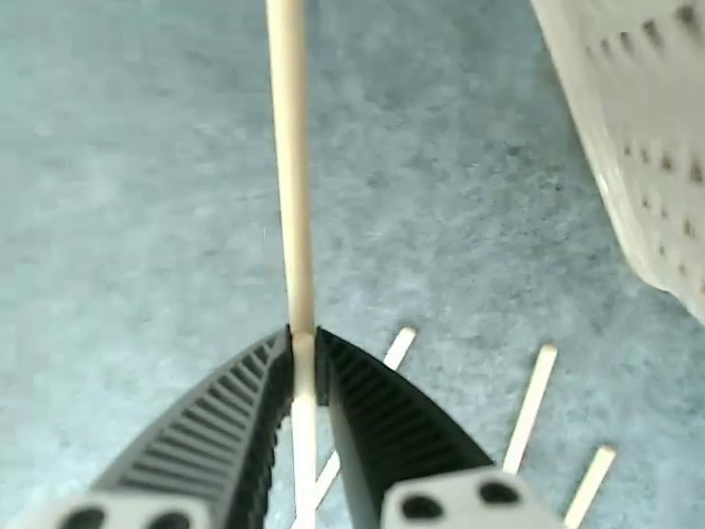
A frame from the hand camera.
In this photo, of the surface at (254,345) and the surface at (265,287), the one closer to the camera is the surface at (254,345).
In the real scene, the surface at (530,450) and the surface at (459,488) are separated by 0.15 m, point to point.
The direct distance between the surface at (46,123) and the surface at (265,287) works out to 0.11 m.
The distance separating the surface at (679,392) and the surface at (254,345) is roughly 0.16 m.
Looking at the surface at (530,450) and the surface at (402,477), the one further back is the surface at (530,450).
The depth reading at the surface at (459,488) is 0.07 m.
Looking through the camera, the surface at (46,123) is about 0.21 m away.
